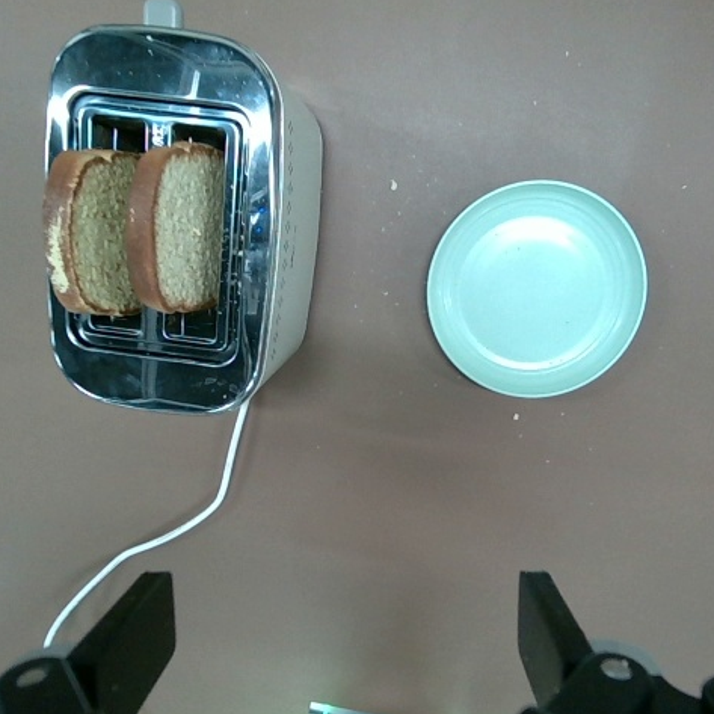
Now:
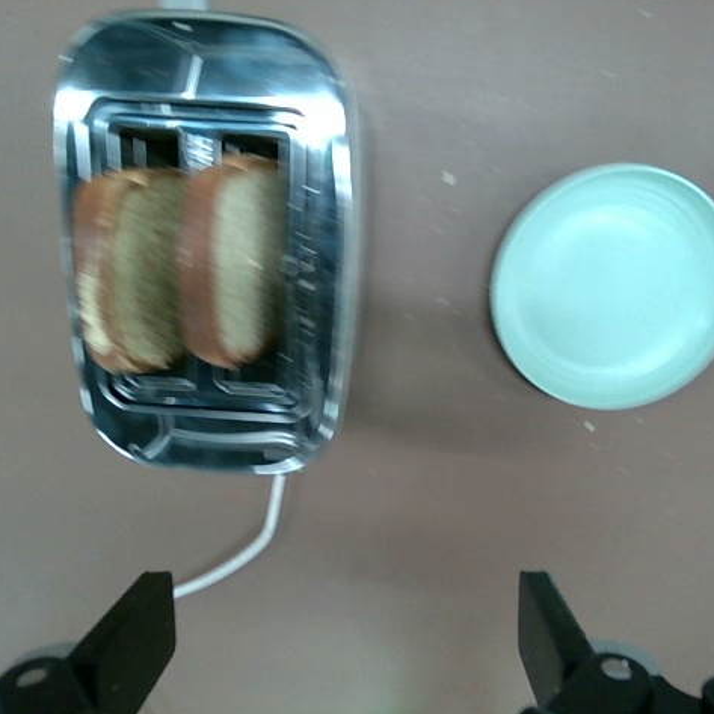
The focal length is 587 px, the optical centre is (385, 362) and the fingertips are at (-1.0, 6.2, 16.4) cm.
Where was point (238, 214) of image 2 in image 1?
[183, 188]
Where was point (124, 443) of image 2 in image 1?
[81, 378]
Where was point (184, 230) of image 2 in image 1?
[135, 194]
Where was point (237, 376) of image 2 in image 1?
[182, 330]
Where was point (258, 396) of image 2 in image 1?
[194, 343]
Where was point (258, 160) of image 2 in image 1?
[205, 147]
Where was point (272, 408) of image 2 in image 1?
[203, 353]
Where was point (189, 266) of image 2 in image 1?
[137, 224]
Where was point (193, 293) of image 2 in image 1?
[139, 247]
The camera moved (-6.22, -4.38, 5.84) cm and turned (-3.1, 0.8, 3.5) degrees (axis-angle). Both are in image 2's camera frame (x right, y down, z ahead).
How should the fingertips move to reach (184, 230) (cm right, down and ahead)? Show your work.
In image 1: (135, 194)
Lens distortion: small
With the camera's turn undone = (135, 194) rotated by (3.1, -0.8, -3.5) degrees = (110, 174)
Disparity in x = 110 - 184 = -74 px
Pixels from centre = 110 - 385 = -275 px
Depth = (focal length · move right - pixels from centre · move ahead) / disparity = (587 · (-6.22) - (-275) · 5.84) / (-74) = (-3651.14 - (-1606)) / (-74) = -2045.14 / (-74) = 27.6 cm
Right of the camera = (x - centre x) · depth / focal length = (184 - 385) · 27.6 / 587 = -9.5 cm
Down from the camera = (y - centre y) · depth / focal length = (230 - 362) · 27.6 / 587 = -6.2 cm
From the fingertips = (right, down, depth) - fingertips = (-9.5, -6.2, 27.6) - (-1.0, 6.2, 16.4) = (-8.5, -12.4, 11.2) cm
Between the fingers? no
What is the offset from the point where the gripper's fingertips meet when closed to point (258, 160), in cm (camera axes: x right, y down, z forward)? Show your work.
In image 1: (205, 147)
Lens distortion: small
With the camera's turn undone = (205, 147) rotated by (3.1, -0.8, -3.5) degrees = (178, 121)
Disparity in x = 178 - 258 = -80 px
Pixels from centre = 178 - 385 = -207 px
Depth = (focal length · move right - pixels from centre · move ahead) / disparity = (587 · (-6.22) - (-207) · 5.84) / (-80) = (-3651.14 - (-1208.88)) / (-80) = -2442.26 / (-80) = 30.5 cm
Right of the camera = (x - centre x) · depth / focal length = (258 - 385) · 30.5 / 587 = -6.6 cm
Down from the camera = (y - centre y) · depth / focal length = (160 - 362) · 30.5 / 587 = -10.5 cm
From the fingertips = (right, down, depth) - fingertips = (-6.6, -10.5, 30.5) - (-1.0, 6.2, 16.4) = (-5.6, -16.7, 14.1) cm
Between the fingers? no
